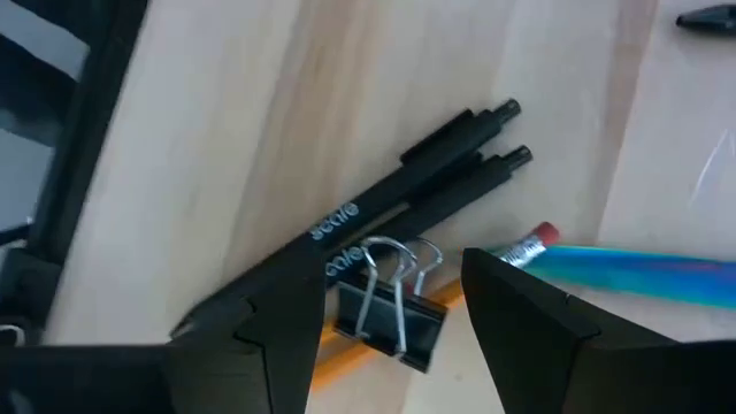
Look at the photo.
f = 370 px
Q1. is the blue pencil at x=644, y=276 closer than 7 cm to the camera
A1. no

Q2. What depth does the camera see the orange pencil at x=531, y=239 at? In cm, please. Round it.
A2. roughly 12 cm

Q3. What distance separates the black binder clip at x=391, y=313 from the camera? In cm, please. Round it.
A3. roughly 11 cm

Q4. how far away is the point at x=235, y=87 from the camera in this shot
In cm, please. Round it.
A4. roughly 14 cm

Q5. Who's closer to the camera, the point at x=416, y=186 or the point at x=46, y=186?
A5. the point at x=416, y=186

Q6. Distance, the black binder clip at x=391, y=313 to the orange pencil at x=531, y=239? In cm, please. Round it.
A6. roughly 5 cm

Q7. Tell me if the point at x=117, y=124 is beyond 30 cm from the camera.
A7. no

